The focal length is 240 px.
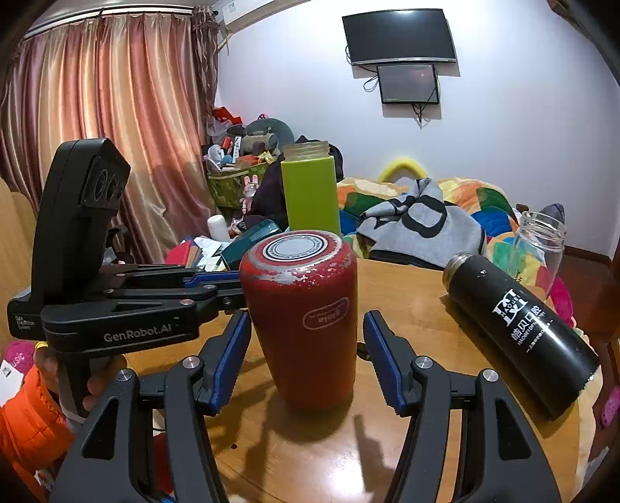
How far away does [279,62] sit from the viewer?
4.935ft

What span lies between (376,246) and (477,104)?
150.3cm

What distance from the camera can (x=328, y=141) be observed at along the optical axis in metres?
1.728

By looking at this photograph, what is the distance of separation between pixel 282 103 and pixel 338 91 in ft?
1.651

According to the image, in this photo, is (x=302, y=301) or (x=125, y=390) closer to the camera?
(x=125, y=390)

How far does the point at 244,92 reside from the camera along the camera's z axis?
1.799 m

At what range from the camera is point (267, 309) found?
0.342ft

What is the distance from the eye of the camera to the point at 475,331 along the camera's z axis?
196 mm

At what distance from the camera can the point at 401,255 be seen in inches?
16.98

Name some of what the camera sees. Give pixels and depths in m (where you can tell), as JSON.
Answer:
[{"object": "black flask", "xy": [519, 329]}, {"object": "wooden table", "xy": [407, 294], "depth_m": 0.275}, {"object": "glass jar", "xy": [543, 248]}, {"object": "red cup", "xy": [304, 321], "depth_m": 0.103}]

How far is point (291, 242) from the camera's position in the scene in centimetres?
12.3

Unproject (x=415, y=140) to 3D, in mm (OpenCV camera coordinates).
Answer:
(777, -821, 1409)

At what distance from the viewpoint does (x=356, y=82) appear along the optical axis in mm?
1370

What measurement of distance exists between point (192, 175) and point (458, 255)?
1999 millimetres

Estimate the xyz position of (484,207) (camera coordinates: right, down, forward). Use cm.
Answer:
(62.7, -17.4, 64.6)

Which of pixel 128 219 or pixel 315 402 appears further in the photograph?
pixel 128 219

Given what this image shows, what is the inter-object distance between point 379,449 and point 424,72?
1774 mm

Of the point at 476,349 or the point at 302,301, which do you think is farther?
the point at 476,349
